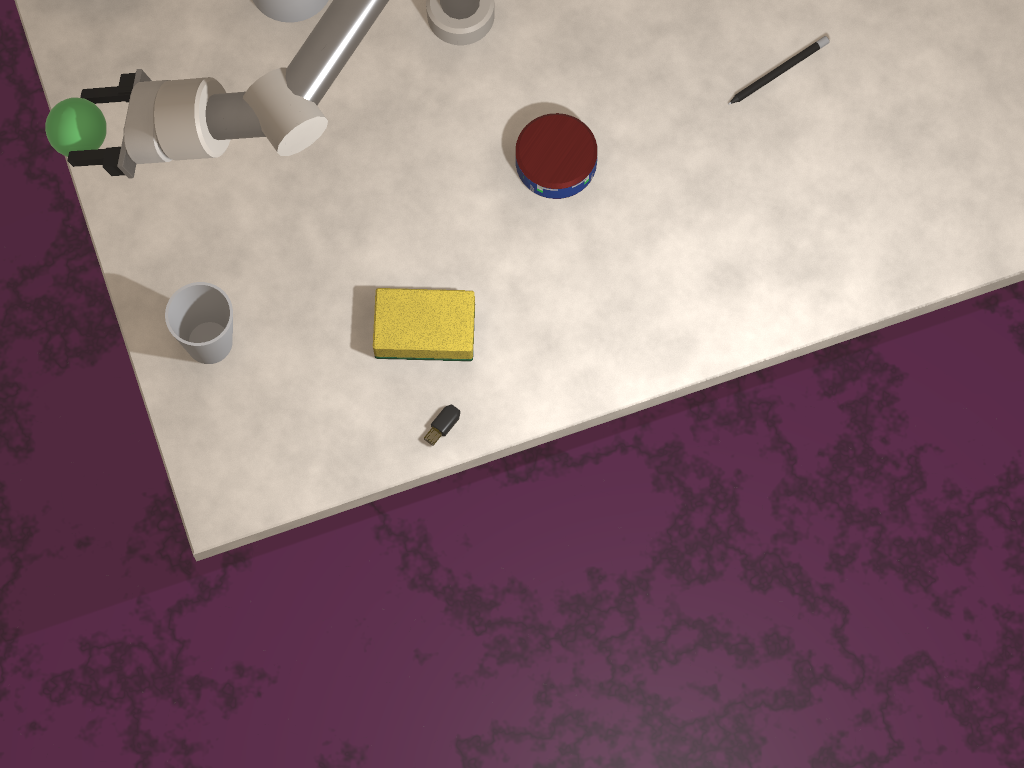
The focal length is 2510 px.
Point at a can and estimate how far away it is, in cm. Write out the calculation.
Location: (556, 156)
Edges: (556, 113), (556, 198)
Apparent size = 198 - 113 = 85 px
Physical size ~ 8.9 cm
Distance from the camera = focal length * physical size / apparent size = 2510 * 8.9 / 85 = 262.8 cm
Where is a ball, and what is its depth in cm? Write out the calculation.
Location: (75, 126)
Edges: (46, 133), (104, 118)
Apparent size = sqrt((104 - 46)**2 + (133 - 118)**2) = 60 px
Physical size ~ 5.5 cm
Distance from the camera = focal length * physical size / apparent size = 2510 * 5.5 / 60 = 230.1 cm
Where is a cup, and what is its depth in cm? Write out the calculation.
Location: (201, 321)
Edges: (199, 282), (199, 361)
Apparent size = 361 - 282 = 79 px
Physical size ~ 8.0 cm
Distance from the camera = focal length * physical size / apparent size = 2510 * 8.0 / 79 = 254.2 cm
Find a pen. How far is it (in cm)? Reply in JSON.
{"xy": [780, 70], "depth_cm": 263.8}
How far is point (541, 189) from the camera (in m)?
2.58
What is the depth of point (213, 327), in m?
2.56
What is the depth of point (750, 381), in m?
3.36
